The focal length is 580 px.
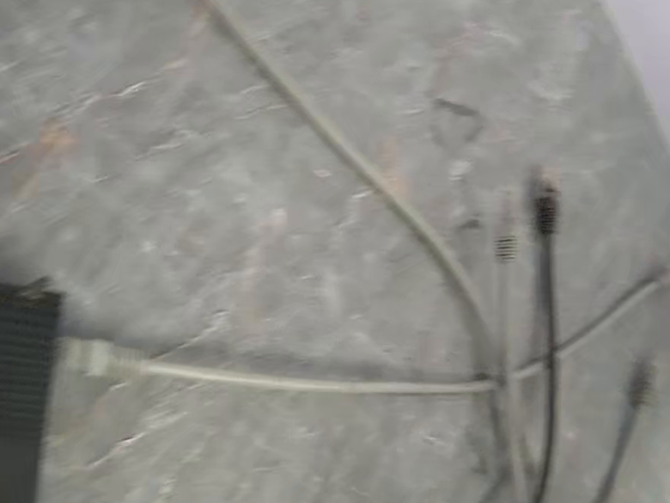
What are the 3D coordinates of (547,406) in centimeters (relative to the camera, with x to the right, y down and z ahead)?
(13.6, 9.3, 36.3)

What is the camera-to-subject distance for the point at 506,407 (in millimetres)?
353

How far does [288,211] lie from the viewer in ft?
1.014

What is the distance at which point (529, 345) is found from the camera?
1.246ft

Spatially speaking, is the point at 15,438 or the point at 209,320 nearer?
the point at 15,438

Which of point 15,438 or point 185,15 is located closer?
point 15,438

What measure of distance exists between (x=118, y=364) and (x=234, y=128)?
0.426 ft

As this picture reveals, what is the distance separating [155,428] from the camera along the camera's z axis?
244 millimetres

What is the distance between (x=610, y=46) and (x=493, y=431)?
34.4cm

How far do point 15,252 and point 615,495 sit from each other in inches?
15.44

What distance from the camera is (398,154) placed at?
361mm

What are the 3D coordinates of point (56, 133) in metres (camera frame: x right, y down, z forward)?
(-0.120, -0.046, 0.258)

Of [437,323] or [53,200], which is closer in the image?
[53,200]

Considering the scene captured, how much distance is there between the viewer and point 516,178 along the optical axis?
1.360ft

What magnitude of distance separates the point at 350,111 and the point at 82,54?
0.143 metres

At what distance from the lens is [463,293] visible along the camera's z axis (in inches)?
14.20

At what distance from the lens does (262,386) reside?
275 mm

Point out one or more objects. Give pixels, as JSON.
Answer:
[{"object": "grey cable", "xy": [295, 383]}]
